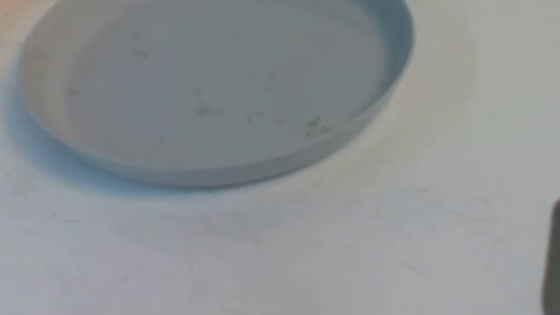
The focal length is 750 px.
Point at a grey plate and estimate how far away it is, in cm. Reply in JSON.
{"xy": [220, 63], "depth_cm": 36.5}
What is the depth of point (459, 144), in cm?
32.3
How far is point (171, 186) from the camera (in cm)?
30.9
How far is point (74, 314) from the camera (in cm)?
26.5
